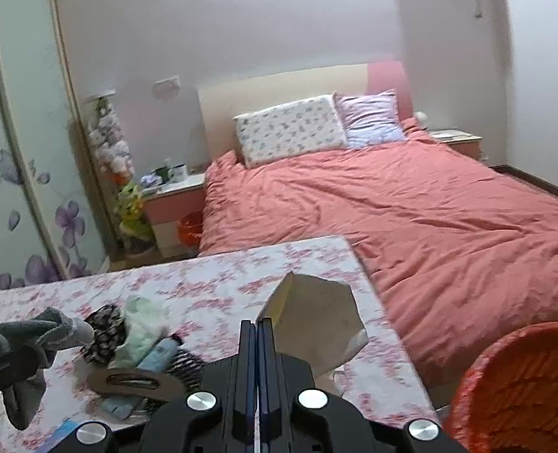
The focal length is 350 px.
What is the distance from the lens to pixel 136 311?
1.259 ft

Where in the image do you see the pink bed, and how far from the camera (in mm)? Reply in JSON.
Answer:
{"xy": [430, 226], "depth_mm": 1106}

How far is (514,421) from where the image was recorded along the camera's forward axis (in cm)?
33.6

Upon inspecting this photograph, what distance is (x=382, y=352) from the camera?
32.4 centimetres

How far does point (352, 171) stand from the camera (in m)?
1.795

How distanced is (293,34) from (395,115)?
0.887 metres

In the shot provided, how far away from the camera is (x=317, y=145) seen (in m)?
2.136

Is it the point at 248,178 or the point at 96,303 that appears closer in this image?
the point at 96,303

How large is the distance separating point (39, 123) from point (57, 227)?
0.611 meters

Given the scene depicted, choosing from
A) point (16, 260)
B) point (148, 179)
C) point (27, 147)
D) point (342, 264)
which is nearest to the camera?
point (342, 264)

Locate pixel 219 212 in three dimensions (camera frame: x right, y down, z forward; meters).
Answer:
(-0.257, -0.062, 1.533)

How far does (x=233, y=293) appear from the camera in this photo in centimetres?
46.1

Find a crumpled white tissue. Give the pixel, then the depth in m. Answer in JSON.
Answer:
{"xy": [315, 323], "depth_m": 0.143}

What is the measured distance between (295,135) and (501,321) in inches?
67.55

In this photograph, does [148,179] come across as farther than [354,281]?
Yes

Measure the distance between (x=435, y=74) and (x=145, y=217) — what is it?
239.6 centimetres

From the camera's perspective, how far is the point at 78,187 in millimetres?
2019

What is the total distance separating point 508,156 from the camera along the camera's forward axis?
268.7 cm

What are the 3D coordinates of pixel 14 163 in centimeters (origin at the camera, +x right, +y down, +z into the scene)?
(-128.9, -32.8, 136.0)
